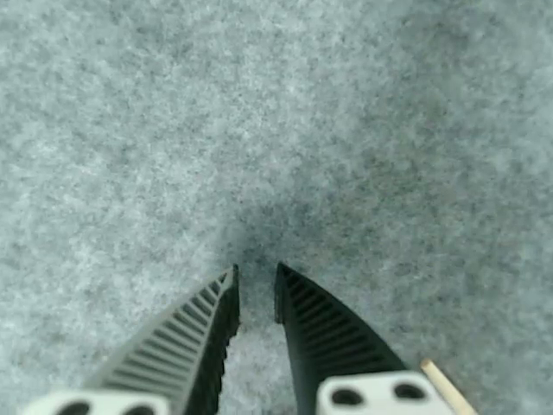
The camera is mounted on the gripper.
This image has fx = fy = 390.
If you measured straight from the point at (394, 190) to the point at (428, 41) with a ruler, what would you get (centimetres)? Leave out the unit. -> 4.2
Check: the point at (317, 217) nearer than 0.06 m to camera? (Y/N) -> N
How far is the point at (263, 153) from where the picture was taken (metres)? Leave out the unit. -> 0.112
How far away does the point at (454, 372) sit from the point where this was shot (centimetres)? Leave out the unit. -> 12.8
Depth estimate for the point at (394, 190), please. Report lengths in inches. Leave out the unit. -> 4.6
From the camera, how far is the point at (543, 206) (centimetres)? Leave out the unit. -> 12.2
